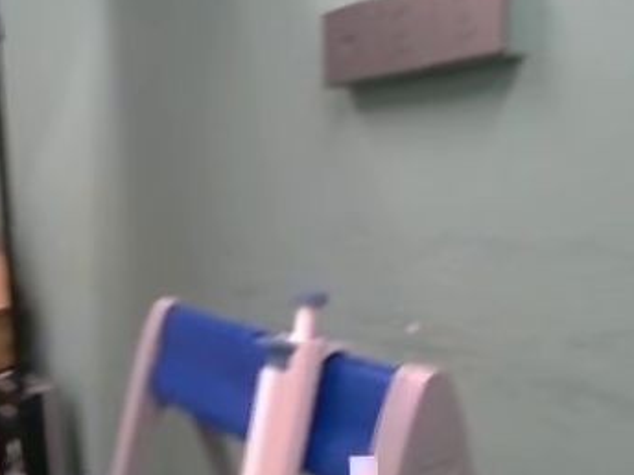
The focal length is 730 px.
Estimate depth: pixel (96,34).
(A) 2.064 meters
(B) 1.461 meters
(B)
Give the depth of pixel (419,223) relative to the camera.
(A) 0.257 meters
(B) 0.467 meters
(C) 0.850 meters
(C)
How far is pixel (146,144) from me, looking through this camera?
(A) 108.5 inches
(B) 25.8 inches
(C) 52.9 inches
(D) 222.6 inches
(C)
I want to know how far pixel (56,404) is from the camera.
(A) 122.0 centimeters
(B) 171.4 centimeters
(B)
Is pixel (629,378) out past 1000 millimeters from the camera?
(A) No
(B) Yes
(A)
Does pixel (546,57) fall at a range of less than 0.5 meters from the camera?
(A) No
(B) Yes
(A)
